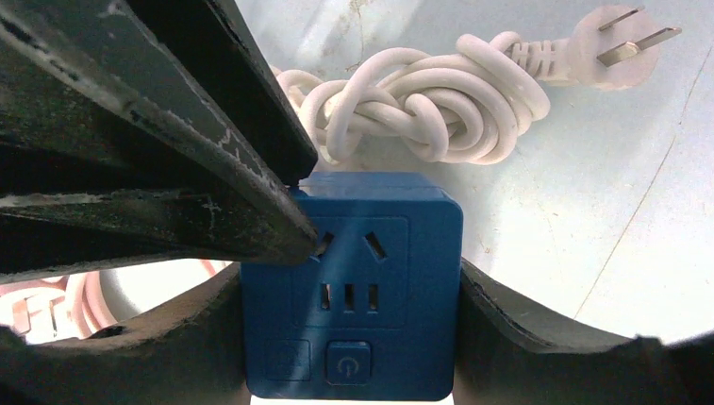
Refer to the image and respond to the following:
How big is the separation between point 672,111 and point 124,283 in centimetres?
28.9

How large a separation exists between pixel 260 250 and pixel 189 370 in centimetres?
2.9

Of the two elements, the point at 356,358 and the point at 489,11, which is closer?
the point at 356,358

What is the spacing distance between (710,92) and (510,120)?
11.4cm

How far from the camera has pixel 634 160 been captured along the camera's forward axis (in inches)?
7.74

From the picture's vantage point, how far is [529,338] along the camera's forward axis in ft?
0.23

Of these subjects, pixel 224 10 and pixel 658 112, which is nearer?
pixel 224 10

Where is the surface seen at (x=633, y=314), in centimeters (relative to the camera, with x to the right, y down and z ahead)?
(13.7, 5.6, 19.9)

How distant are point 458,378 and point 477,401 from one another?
0.056 feet

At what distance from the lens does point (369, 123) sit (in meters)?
0.17

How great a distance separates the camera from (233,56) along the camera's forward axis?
0.09 m

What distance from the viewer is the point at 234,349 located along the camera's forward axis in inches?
4.28

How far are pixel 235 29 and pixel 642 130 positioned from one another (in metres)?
0.20

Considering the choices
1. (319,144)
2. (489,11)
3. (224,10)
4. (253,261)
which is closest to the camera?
(224,10)

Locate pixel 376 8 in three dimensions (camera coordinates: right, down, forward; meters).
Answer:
(0.010, -0.095, 0.201)

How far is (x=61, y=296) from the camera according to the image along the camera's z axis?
0.701 ft

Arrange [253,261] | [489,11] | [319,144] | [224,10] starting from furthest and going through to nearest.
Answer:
[489,11] > [319,144] > [253,261] > [224,10]

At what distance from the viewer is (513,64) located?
0.16 metres

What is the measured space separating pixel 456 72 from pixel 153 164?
0.419 feet

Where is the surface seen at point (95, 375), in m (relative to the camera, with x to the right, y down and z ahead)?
(-0.035, 0.023, 0.053)

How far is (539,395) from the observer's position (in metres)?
0.07

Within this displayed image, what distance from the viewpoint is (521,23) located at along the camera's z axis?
197 millimetres

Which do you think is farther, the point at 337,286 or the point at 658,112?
the point at 658,112
